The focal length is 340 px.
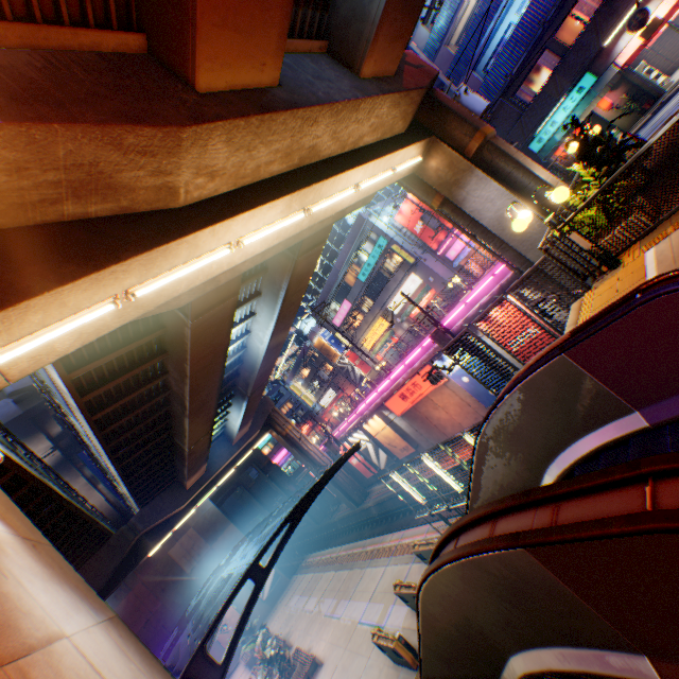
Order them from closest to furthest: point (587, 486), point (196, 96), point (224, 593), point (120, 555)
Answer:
1. point (587, 486)
2. point (196, 96)
3. point (120, 555)
4. point (224, 593)

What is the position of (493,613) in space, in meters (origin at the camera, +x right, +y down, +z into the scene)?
(1.19, 2.11, 2.61)

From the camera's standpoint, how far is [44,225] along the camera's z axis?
5062mm

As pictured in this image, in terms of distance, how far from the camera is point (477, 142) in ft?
41.5

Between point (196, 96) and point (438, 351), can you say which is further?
point (438, 351)

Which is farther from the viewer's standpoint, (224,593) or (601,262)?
(224,593)

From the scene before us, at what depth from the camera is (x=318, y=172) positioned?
866 cm

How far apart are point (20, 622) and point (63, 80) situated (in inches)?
252

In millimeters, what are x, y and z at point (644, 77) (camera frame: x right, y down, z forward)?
(17197, -14744, 19141)

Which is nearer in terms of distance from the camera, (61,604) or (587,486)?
(587,486)

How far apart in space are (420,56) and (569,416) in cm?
3251

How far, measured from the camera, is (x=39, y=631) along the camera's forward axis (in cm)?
272

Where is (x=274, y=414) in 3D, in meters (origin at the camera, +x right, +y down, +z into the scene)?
(-7.15, 8.19, 37.19)

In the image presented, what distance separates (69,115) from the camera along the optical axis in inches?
175

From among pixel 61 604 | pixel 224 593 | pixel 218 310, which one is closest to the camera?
pixel 61 604

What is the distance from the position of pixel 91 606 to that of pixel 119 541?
28945 millimetres

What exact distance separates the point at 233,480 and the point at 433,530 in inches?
1352

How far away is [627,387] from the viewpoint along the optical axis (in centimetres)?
305

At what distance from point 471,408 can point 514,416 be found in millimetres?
20765

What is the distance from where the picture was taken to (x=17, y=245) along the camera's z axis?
4742 millimetres

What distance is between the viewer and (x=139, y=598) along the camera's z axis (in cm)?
3269

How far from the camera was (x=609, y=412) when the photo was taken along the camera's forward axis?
327cm

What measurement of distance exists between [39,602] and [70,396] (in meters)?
10.4
